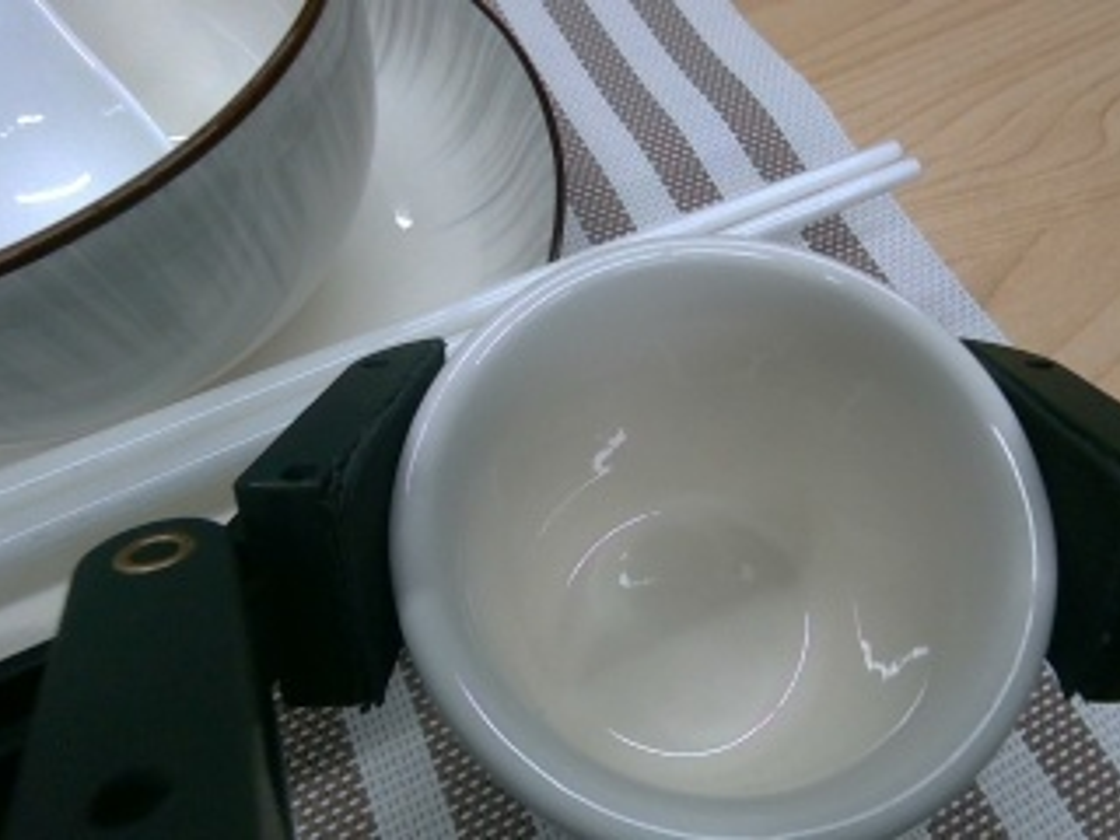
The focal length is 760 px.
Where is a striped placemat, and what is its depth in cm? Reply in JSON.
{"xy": [694, 120], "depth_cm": 19.3}
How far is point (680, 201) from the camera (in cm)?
18.0
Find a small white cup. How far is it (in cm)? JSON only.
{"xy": [726, 533], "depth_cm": 10.6}
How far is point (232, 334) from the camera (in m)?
0.11
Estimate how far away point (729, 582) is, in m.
0.10
